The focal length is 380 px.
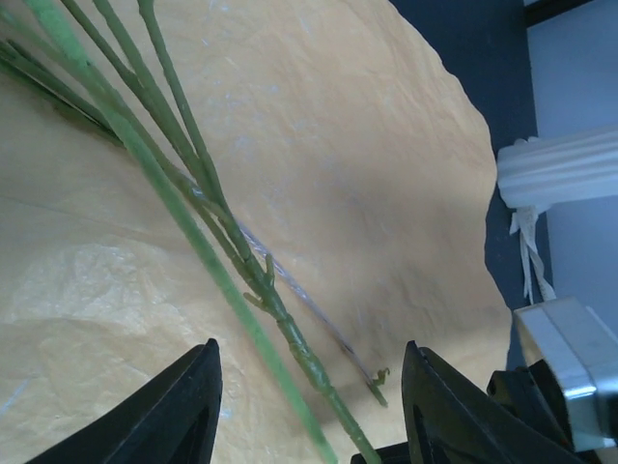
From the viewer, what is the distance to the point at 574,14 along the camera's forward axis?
67.8 cm

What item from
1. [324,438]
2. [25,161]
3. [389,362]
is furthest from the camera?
[389,362]

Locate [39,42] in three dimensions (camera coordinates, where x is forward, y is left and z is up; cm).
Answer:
(13.5, 9.8, 6.9)

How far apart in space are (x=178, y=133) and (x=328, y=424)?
0.596 feet

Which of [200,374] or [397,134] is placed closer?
[200,374]

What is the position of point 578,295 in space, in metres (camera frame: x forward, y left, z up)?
(0.664, -0.474, -0.107)

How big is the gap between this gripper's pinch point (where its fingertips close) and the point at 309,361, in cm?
12.6

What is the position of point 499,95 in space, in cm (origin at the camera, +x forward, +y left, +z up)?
(52.5, -26.4, 19.5)

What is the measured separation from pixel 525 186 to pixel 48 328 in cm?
49.2

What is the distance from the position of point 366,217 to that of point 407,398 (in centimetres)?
18.4

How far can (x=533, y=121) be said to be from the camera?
64.5 centimetres

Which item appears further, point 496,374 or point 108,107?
point 496,374

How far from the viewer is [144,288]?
15.4 centimetres

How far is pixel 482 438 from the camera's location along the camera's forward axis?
0.05m

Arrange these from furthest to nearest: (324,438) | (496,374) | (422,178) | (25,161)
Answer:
(422,178) > (324,438) > (496,374) > (25,161)

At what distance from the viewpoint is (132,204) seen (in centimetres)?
15.4

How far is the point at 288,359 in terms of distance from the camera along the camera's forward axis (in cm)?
20.6

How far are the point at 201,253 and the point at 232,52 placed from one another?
10.7 centimetres

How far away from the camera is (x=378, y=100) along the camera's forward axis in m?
0.29

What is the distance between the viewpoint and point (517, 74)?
1.972 ft

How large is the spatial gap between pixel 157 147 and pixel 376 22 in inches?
8.70

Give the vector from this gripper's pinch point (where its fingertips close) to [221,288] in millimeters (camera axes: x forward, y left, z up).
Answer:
(84, 43, 8)

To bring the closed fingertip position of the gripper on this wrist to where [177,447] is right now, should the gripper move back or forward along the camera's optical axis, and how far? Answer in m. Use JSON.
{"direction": "back", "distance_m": 0.024}

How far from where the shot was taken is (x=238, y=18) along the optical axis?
0.20 meters

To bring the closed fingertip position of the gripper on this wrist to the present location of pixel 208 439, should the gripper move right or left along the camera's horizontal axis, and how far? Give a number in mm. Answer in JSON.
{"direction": "left", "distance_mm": 24}

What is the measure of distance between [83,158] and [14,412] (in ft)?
0.29

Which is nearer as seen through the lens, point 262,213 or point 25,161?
point 25,161
